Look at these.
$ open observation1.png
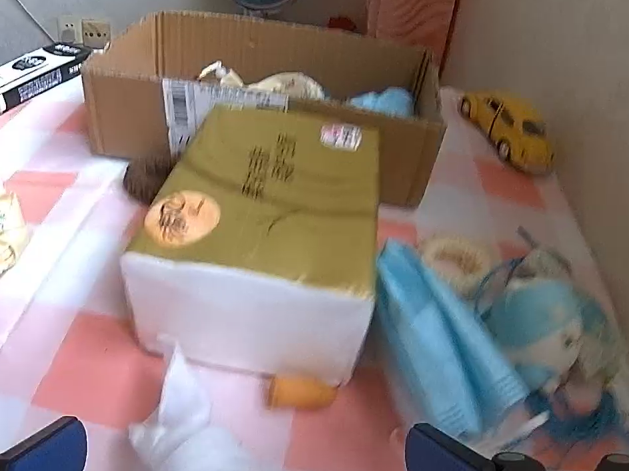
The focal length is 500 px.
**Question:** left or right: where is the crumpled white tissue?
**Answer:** left

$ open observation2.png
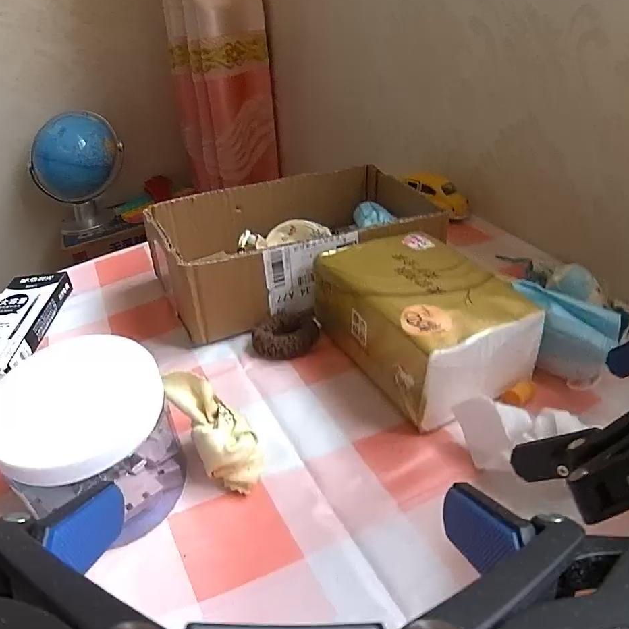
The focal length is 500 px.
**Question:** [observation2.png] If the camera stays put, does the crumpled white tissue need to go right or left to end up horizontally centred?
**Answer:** left

